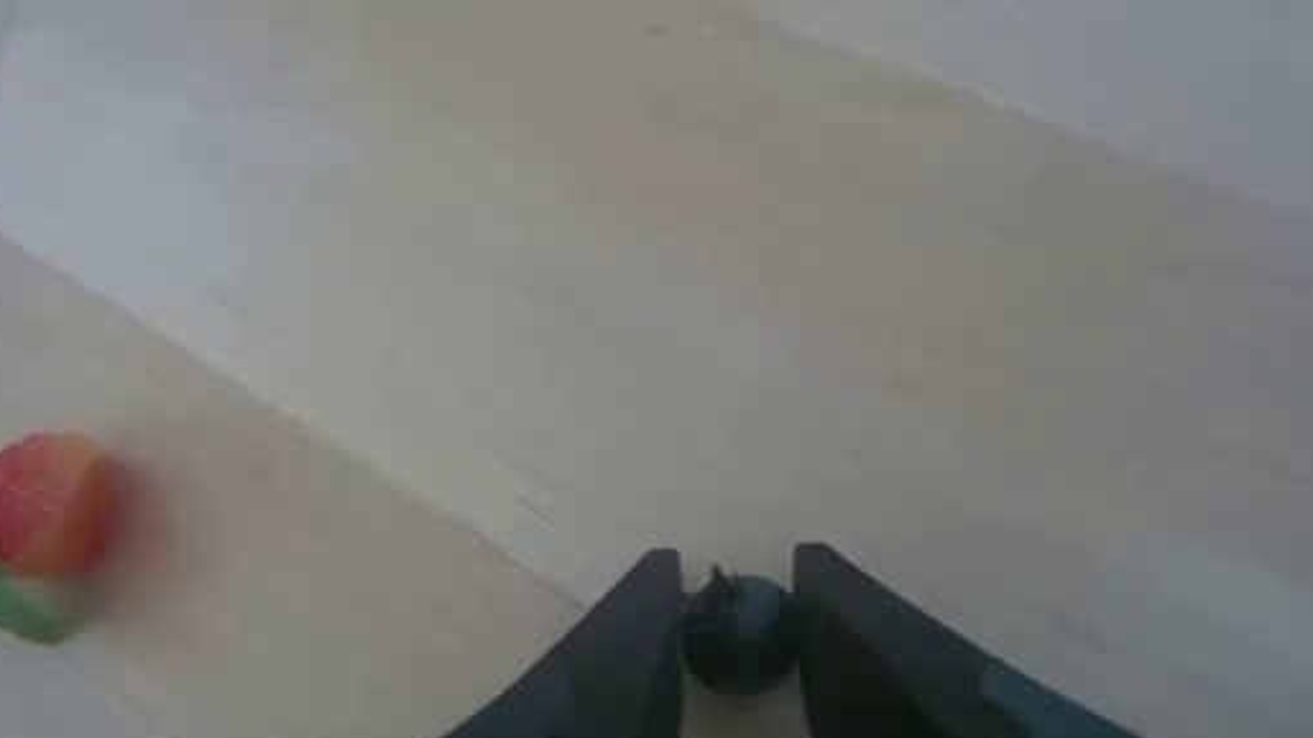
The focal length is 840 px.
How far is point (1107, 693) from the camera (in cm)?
9.1
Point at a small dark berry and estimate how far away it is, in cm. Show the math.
Position in the image: (736, 634)
Edge pixels: (739, 575), (739, 695)
Size in pixels = 695 − 575 = 120 px
True size ≈ 1.4 cm
Depth = focal length × true size / size in pixels = 840 × 1.4 / 120 = 9.8 cm
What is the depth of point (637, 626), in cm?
7.8
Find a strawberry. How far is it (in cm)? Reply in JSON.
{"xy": [16, 506], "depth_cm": 11.8}
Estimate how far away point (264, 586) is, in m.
0.12
